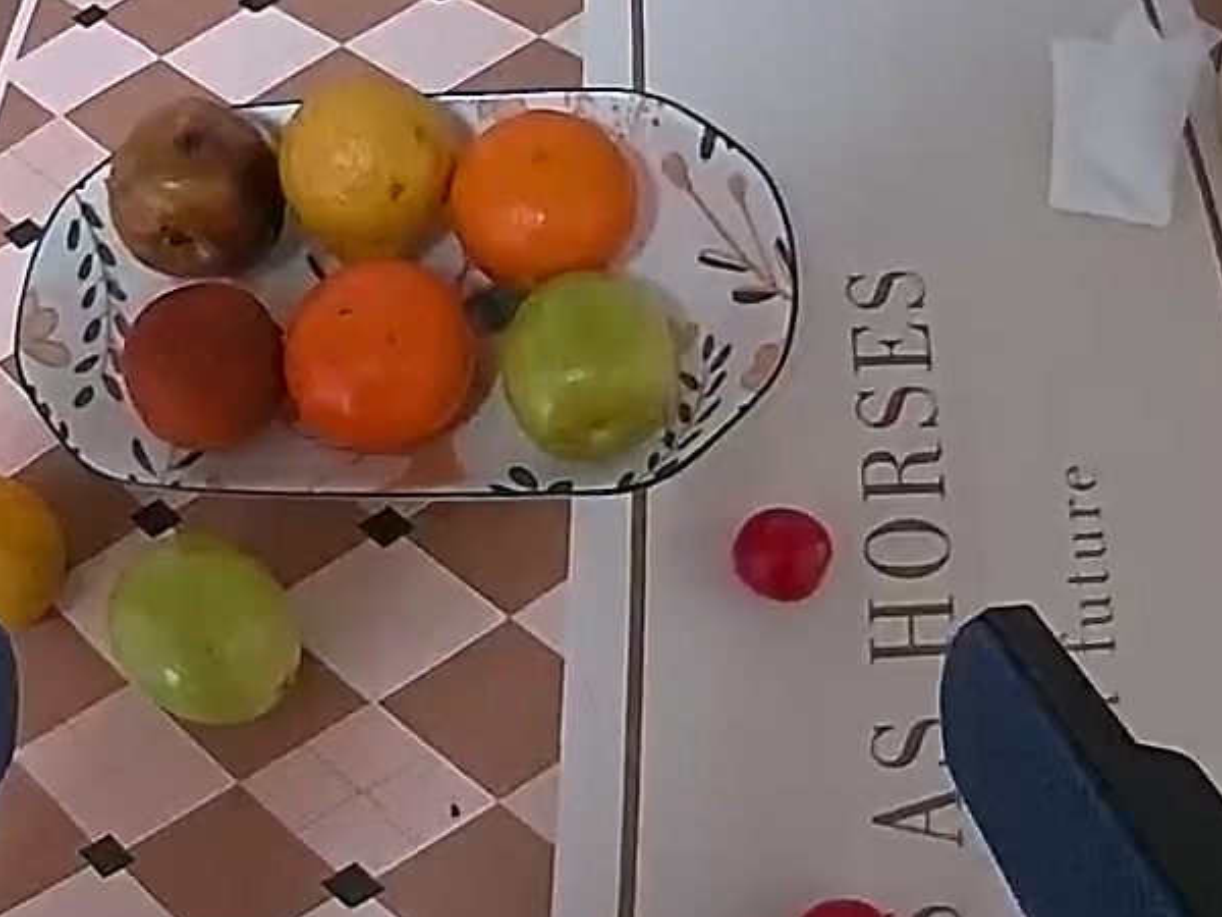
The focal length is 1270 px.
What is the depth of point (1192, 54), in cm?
43.4
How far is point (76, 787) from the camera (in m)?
0.38
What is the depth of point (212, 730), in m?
0.39
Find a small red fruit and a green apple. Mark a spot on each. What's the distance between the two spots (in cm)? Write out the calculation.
Small red fruit: at (779, 551), depth: about 37.1 cm
Green apple: at (204, 628), depth: about 35.7 cm
Offset across the image: about 17.3 cm
Depth offset = 37.1 - 35.7 = 1.4 cm
Total distance = sqrt(offset across the image^2 + depth offset^2) = sqrt(17.3^2 + 1.4^2) = 17.4 cm
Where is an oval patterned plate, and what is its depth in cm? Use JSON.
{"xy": [738, 221], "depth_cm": 43.5}
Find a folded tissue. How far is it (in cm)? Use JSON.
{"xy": [1115, 119], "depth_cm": 43.3}
